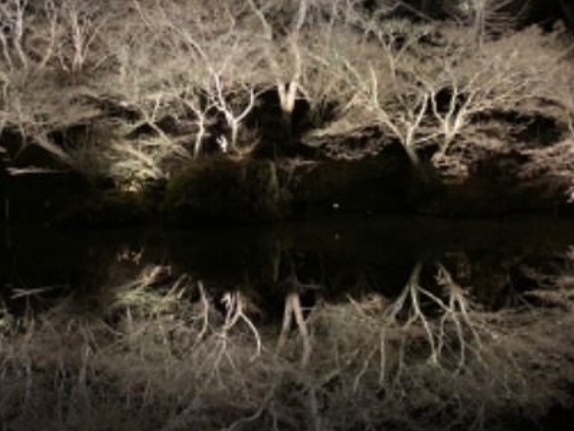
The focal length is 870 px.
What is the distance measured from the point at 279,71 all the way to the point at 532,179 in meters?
7.53

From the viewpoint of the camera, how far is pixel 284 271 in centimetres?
1653

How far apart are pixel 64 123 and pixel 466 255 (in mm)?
11862

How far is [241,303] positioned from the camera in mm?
13515

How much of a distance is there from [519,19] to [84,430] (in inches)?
956

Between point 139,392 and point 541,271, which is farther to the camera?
point 541,271

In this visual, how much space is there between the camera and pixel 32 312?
1312 centimetres

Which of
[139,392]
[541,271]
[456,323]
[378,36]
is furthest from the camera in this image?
[378,36]

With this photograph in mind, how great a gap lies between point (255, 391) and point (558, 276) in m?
8.01

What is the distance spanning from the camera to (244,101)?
1026 inches

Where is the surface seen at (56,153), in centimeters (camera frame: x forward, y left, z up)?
(2449, 654, 175)

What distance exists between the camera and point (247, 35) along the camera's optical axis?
23.3 metres

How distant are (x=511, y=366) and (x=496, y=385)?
78 centimetres

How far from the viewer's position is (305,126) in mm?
27323

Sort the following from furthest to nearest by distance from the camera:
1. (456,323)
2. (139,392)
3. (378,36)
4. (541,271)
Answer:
(378,36) > (541,271) > (456,323) > (139,392)

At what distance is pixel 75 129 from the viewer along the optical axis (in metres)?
26.0

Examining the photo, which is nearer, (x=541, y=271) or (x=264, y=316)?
(x=264, y=316)

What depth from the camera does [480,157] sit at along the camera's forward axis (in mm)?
24056

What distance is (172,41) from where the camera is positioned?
23425 mm

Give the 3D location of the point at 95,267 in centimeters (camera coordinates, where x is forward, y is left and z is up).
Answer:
(1762, 386, -105)

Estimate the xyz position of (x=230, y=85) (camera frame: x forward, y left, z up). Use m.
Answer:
(24.31, 1.60, 3.64)

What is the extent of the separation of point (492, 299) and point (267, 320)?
3519 millimetres
